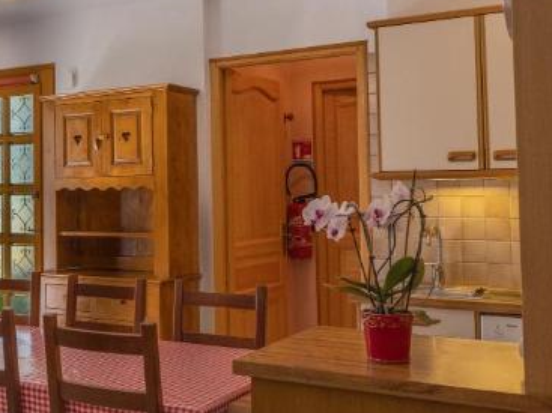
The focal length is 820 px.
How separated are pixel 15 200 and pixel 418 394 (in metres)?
4.00

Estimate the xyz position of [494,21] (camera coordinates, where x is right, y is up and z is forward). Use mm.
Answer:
(930, 827, 3894)

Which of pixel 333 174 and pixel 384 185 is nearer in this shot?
pixel 384 185

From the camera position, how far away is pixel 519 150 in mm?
1749

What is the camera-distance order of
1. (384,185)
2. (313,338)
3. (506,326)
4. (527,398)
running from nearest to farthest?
(527,398), (313,338), (506,326), (384,185)

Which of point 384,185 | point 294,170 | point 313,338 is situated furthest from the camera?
point 294,170

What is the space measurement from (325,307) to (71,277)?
2.84m

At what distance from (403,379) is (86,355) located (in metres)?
1.31

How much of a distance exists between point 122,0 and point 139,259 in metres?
1.63

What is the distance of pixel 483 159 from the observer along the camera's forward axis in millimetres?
3924

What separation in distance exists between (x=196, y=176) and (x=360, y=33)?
4.01ft

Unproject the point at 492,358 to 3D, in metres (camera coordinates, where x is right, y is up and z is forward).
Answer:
(0.49, -0.36, 2.14)

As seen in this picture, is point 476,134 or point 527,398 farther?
point 476,134

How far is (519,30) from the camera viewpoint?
173cm

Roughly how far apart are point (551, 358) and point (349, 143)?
15.0 ft

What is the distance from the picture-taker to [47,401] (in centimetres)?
239

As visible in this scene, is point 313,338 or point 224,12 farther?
point 224,12

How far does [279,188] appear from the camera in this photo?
5812mm

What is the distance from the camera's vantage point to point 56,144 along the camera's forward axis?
189 inches

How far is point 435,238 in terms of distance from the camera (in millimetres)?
4353

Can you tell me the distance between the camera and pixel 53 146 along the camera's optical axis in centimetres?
488

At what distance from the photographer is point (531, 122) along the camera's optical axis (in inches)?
68.1

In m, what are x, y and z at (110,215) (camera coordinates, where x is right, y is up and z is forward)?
(-1.07, -0.06, 5.20)
